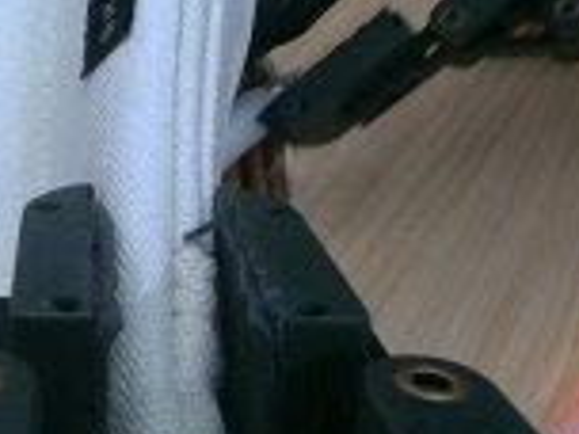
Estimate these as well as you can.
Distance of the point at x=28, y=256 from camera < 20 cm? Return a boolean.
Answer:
true
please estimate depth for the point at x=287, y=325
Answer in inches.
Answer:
3.3 in
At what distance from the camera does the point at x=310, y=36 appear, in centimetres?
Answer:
27.7 cm
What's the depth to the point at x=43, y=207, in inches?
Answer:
4.3 in
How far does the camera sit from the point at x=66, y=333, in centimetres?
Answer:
8.1 cm
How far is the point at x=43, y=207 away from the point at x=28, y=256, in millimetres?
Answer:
19 mm
